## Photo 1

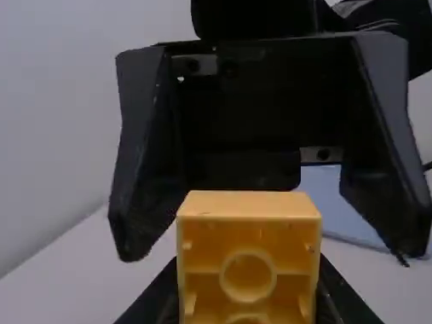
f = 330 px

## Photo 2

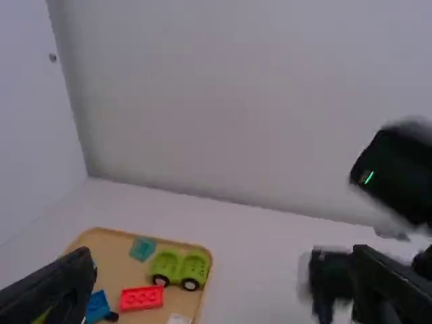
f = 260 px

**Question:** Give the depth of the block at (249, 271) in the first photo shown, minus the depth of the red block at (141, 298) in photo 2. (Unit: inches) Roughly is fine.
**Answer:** -13 inches

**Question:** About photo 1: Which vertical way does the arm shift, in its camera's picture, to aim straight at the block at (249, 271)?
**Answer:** up

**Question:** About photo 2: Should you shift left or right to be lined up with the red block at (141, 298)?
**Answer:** left

